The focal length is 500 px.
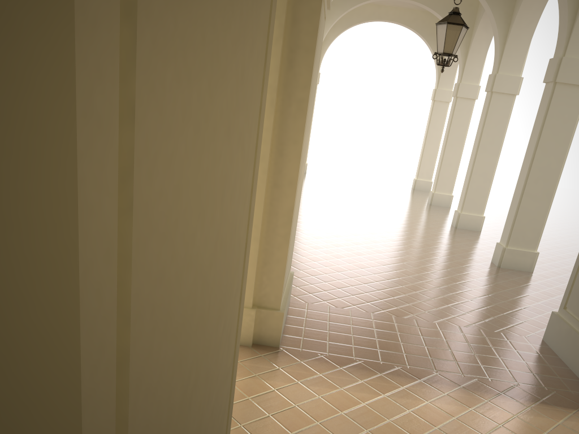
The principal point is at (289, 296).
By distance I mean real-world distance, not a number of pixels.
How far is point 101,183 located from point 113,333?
205mm

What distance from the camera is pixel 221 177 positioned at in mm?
1197

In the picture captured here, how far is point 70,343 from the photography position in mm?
560

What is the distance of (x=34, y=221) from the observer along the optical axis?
20.2 inches

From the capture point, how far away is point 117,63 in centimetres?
54

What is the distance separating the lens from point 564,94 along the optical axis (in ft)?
29.8

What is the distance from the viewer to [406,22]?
62.3 ft

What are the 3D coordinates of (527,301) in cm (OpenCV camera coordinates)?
(400, 9, 831)

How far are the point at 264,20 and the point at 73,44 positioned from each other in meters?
1.17

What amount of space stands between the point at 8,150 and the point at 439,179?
58.9 ft

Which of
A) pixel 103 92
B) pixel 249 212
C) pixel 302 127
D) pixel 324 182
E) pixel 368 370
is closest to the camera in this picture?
pixel 103 92

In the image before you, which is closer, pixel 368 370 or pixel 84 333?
pixel 84 333

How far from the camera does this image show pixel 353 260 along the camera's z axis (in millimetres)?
9281

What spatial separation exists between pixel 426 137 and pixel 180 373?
21206mm

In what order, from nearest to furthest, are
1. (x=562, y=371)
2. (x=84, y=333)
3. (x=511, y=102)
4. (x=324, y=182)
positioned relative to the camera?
(x=84, y=333)
(x=562, y=371)
(x=511, y=102)
(x=324, y=182)

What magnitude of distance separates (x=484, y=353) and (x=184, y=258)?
5798 mm

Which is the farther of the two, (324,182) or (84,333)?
(324,182)

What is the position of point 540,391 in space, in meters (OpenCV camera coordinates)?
(2.71, 1.03, 5.35)

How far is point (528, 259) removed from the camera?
33.3ft

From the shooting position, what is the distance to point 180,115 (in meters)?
0.80

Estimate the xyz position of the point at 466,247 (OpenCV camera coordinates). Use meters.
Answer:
(4.16, -1.13, 11.61)

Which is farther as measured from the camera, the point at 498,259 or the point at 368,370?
the point at 498,259

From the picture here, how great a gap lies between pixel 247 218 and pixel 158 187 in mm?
1026
